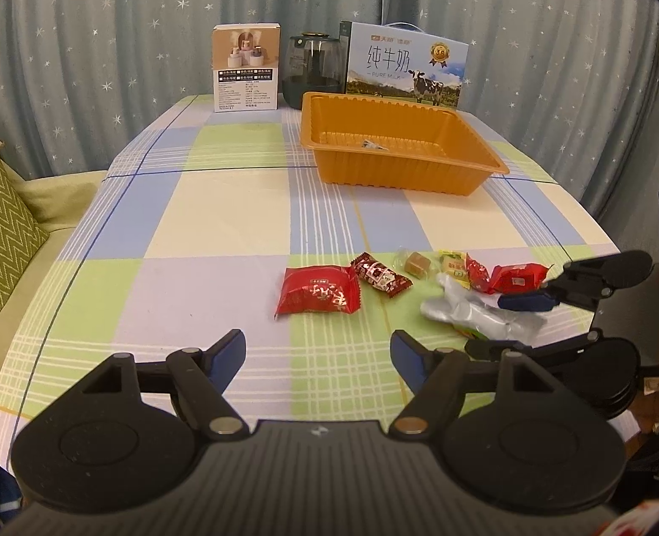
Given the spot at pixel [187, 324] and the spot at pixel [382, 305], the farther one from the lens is the spot at pixel [382, 305].
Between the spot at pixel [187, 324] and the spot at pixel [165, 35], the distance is eighty-two centimetres.
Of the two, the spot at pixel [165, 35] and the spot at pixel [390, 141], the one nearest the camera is the spot at pixel [390, 141].
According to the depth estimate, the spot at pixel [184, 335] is twenty-two centimetres from the camera.
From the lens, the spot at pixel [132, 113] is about seventy-two centimetres away.
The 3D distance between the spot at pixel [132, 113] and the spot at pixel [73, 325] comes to eighty-one centimetres.
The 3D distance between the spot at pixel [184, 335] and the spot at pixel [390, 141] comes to forty-four centimetres.
